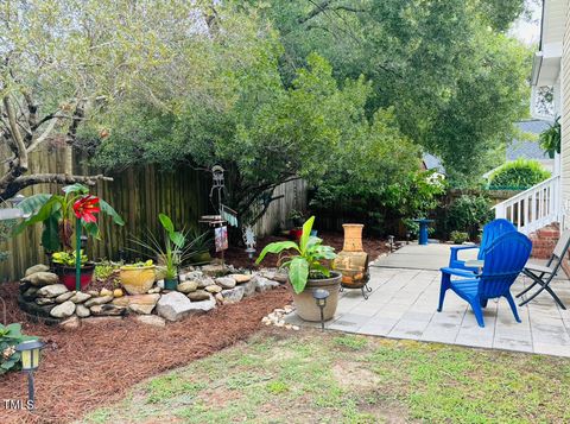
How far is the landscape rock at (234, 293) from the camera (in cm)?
560.7
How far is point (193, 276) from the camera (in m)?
5.836
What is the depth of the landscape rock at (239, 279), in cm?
597.7
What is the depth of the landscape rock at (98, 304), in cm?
476.6
